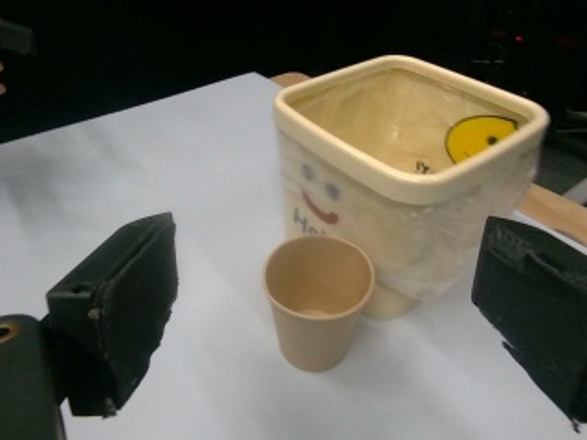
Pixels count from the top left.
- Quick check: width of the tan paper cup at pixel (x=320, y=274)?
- 7.0 centimetres.
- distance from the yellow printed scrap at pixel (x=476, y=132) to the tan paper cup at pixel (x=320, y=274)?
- 17.9 centimetres.
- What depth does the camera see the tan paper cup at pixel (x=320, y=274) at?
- 31.0 centimetres.
